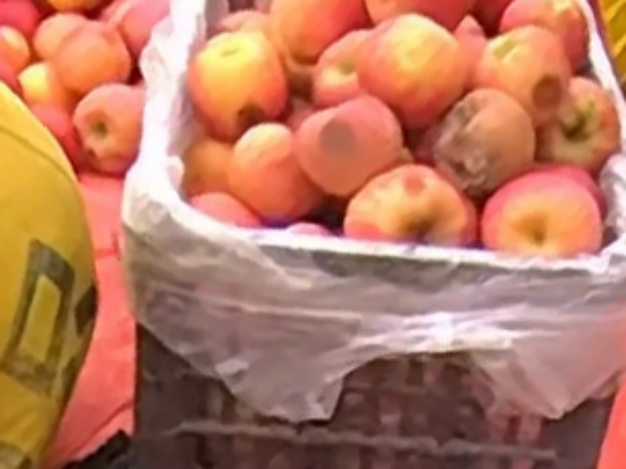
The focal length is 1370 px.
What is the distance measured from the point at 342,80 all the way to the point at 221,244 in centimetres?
19.7

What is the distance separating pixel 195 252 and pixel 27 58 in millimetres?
760

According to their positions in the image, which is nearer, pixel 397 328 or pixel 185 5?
pixel 397 328

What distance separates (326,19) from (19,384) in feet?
1.235

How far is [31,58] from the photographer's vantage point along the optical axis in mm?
1560

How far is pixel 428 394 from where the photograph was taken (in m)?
0.956

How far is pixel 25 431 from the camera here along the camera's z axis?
2.908 feet

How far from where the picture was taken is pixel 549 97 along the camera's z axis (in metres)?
0.956

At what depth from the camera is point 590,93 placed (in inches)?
40.32

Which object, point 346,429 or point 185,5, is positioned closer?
point 346,429

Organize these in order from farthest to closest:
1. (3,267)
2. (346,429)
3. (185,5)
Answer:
1. (185,5)
2. (346,429)
3. (3,267)

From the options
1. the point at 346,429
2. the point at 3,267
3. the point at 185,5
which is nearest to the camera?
the point at 3,267

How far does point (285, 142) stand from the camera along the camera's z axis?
95.9 cm

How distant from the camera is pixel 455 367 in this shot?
0.936 m

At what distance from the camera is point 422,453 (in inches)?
38.43

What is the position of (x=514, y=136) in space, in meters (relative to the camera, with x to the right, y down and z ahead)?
(0.136, -0.066, 0.926)

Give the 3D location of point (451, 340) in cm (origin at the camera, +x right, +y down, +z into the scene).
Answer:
(8.7, 6.7, 85.2)

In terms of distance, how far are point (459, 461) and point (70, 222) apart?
0.327 m

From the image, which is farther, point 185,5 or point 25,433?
point 185,5

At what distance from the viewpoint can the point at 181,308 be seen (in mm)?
896

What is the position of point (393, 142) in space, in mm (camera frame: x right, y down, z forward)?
(55, -62, 928)

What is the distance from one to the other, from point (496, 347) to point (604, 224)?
0.132 meters

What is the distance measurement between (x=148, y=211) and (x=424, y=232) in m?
0.183
